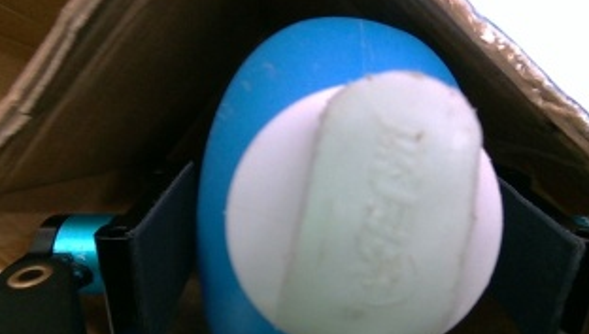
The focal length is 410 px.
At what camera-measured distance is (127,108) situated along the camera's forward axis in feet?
0.41

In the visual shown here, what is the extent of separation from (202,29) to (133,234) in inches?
3.23

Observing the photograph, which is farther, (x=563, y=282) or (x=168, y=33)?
(x=168, y=33)

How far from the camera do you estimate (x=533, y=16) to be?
0.767 ft

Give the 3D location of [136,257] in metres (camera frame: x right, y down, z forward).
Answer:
(-0.027, 0.016, 0.070)

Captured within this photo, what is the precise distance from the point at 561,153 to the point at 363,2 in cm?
5.6

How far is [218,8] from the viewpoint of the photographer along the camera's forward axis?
128mm

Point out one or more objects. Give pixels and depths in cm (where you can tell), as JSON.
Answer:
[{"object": "box", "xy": [84, 66], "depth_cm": 8.5}, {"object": "bottle", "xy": [338, 227]}]

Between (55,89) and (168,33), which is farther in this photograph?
(168,33)

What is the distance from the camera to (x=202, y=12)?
0.393 ft

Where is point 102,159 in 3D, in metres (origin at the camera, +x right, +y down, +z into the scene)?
(-0.066, -0.003, 0.142)

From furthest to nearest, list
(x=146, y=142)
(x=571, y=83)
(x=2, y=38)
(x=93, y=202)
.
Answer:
(x=571, y=83), (x=2, y=38), (x=146, y=142), (x=93, y=202)

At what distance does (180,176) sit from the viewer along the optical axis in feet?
0.30

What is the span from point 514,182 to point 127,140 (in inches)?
4.95

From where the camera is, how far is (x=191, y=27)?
0.396ft

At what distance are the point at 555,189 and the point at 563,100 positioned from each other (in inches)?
0.96

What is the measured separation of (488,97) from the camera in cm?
8.4

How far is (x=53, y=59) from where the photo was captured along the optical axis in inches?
2.92
